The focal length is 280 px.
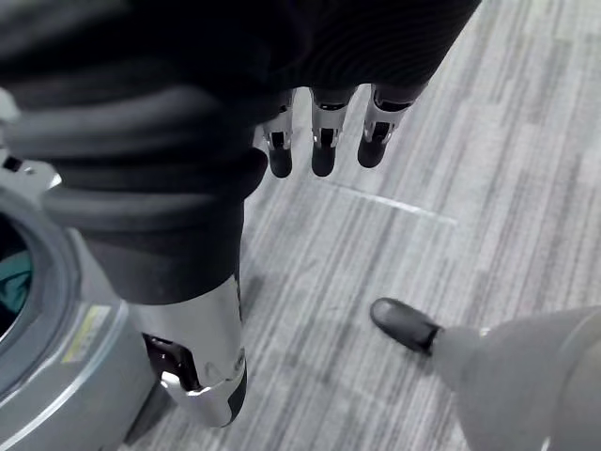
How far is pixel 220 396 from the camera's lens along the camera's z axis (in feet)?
0.240

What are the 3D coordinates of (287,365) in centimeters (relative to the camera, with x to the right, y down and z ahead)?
(-1.0, 26.3, 57.3)

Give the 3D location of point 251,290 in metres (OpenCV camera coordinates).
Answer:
(-0.095, 0.125, 0.647)

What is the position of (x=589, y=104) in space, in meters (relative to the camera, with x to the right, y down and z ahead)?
(0.612, -0.270, 0.567)

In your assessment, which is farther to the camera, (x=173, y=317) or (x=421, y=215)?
(x=421, y=215)

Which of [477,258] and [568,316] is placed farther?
[477,258]

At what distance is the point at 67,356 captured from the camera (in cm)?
41.0

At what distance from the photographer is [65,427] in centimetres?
42.4

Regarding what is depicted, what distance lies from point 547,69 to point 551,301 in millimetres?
507

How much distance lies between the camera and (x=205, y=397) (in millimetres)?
71

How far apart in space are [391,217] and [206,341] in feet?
1.949

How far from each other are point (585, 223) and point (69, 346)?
883 mm

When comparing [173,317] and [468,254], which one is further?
[468,254]

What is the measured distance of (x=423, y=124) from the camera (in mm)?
654

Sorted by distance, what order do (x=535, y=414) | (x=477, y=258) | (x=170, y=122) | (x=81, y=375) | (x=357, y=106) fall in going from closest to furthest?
(x=170, y=122) → (x=535, y=414) → (x=81, y=375) → (x=477, y=258) → (x=357, y=106)

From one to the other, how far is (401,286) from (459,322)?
0.115 metres

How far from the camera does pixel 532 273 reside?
0.507m

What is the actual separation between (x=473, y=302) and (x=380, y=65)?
0.567m

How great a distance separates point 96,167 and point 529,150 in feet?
2.478

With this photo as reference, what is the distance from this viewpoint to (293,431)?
53.3 cm

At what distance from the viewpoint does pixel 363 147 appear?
6.35 inches

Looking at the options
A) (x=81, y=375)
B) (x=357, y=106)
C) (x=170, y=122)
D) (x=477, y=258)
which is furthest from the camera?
(x=357, y=106)

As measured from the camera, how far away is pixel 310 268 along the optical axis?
2.045ft
